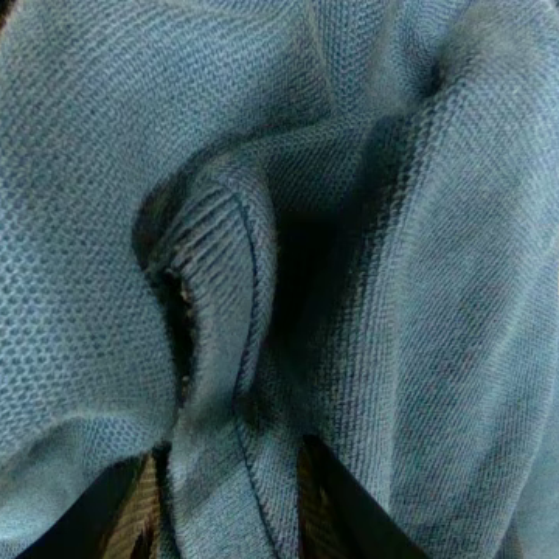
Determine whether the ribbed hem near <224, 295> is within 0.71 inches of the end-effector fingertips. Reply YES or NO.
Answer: NO
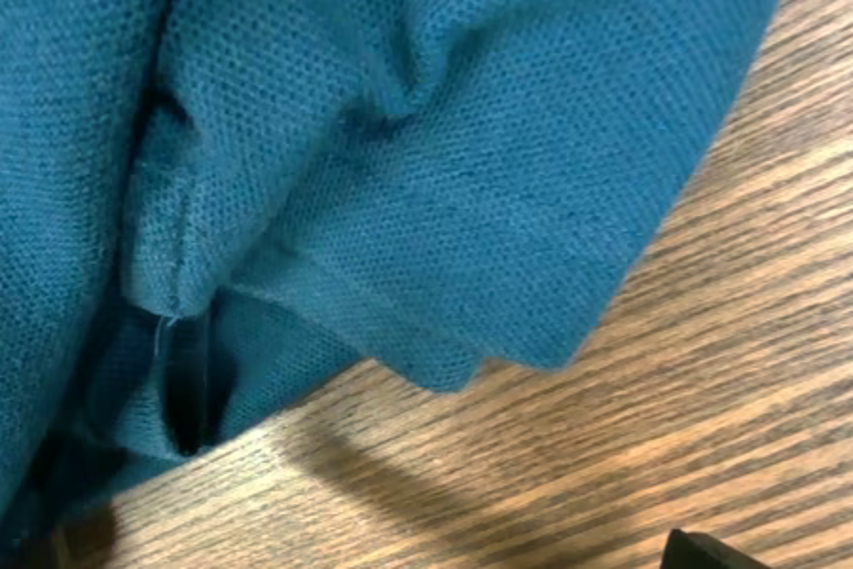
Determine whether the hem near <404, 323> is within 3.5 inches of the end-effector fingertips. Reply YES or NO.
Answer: YES
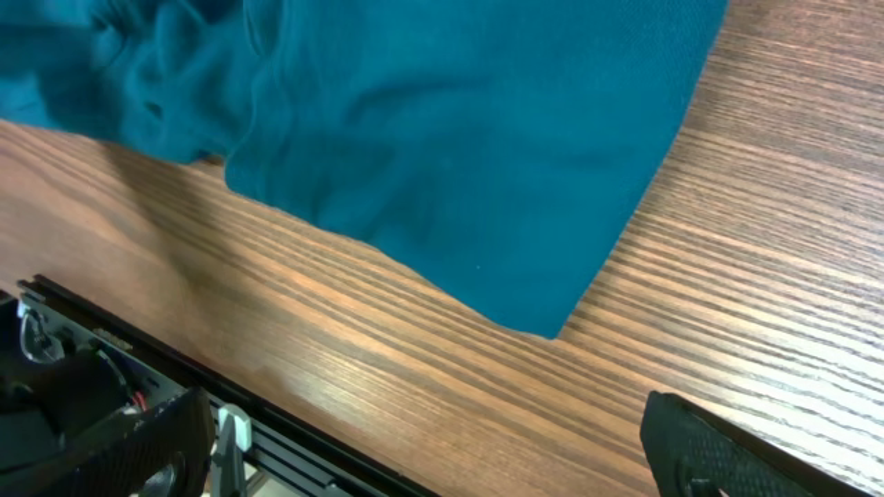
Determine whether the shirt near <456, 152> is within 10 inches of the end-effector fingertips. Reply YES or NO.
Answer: YES
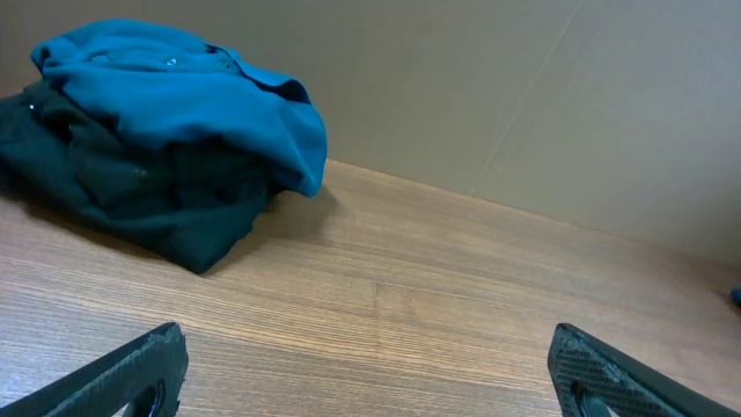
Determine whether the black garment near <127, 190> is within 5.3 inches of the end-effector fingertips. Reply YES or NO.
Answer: NO
